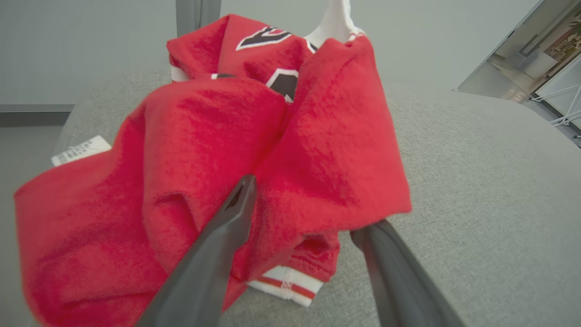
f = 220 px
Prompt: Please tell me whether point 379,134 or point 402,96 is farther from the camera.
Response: point 402,96

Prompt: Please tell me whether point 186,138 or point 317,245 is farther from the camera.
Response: point 317,245

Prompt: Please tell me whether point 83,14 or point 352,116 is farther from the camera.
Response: point 83,14

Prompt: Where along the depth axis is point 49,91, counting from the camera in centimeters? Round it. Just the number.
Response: 43

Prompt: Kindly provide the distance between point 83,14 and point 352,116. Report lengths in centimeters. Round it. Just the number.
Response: 52

